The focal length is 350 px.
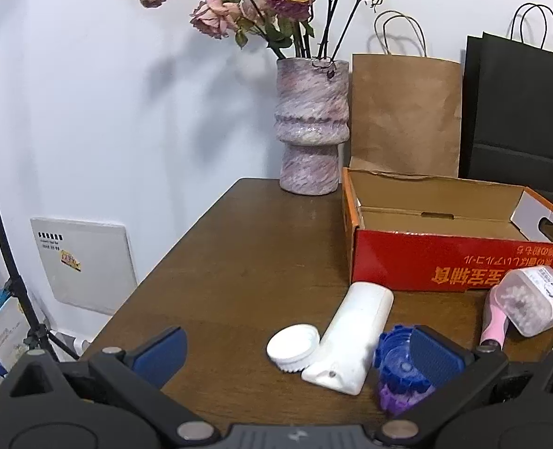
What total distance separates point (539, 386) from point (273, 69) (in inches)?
27.47

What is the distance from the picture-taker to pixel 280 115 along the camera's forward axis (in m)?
0.579

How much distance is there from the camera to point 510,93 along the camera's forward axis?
0.474 meters

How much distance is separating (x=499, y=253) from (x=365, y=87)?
40.3 centimetres

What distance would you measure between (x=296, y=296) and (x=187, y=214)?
54.7 centimetres

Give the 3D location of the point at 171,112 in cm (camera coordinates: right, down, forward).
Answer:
(-23.8, -25.4, 73.9)

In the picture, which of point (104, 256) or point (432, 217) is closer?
point (432, 217)

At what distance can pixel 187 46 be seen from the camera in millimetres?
671

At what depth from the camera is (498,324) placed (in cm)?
26.0

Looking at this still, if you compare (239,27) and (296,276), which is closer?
(296,276)

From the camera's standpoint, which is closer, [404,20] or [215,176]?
[404,20]

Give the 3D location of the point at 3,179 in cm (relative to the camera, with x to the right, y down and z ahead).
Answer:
(-96.4, -17.2, 94.6)

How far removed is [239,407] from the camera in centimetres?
22.5

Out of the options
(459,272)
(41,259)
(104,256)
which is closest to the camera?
(459,272)

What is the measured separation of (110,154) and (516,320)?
897 mm

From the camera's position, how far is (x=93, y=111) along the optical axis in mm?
777

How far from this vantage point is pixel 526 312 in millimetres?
251

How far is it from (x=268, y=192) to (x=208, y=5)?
0.347 metres

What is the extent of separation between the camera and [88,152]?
2.717 ft

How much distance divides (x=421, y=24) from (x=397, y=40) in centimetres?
6.0

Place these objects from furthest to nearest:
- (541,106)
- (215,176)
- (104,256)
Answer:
(104,256)
(215,176)
(541,106)

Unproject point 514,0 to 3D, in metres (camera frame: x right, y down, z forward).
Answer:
(0.467, -0.466, 0.473)

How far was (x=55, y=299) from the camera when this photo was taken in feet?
3.626
